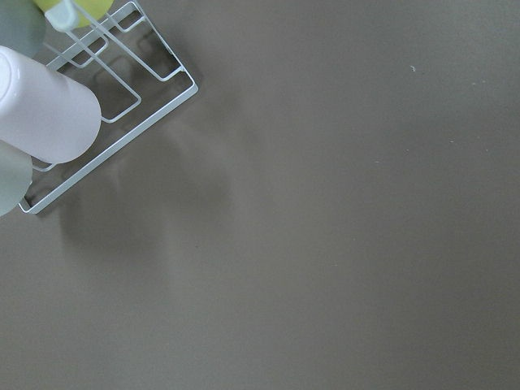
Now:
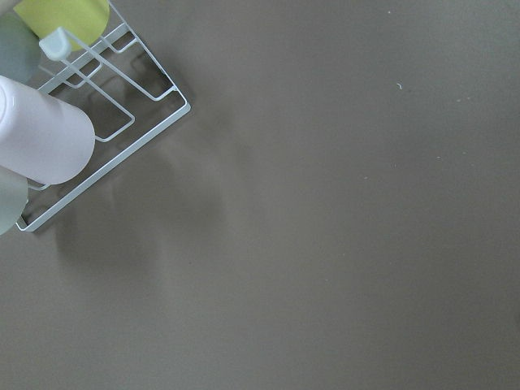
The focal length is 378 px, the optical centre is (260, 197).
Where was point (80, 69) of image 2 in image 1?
[87, 46]
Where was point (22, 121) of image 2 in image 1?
[27, 95]
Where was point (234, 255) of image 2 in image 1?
[241, 239]
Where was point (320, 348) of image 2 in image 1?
[328, 334]
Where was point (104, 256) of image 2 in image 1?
[109, 239]
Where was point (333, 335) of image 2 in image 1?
[342, 322]
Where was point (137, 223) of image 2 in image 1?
[143, 206]
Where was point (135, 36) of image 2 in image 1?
[142, 15]
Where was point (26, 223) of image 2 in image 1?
[29, 205]
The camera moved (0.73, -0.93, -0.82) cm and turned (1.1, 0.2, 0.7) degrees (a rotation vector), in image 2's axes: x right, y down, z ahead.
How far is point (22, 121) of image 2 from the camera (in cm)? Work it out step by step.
In image 1: (27, 95)
Lens distortion: small
Without the rotation = (27, 95) rotated by (-1.1, -0.2, -0.7) degrees = (25, 105)
Parallax in y = 105 - 121 = -16 px
Pixels from centre = 105 - 197 = -92 px
Depth = (focal length * move down - pixels from centre * move ahead) / parallax = (378 * (-0.93) - (-92) * (-0.82)) / (-16) = (-351.54 - 75.44) / (-16) = -426.98 / (-16) = 26.7 cm
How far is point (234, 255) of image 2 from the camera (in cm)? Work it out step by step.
In image 1: (241, 239)
Lens distortion: small
Without the rotation = (241, 239) rotated by (-1.1, -0.2, -0.7) degrees = (240, 247)
Parallax in y = 247 - 255 = -8 px, too small to triangulate
Depth by eye: about 38.9 cm
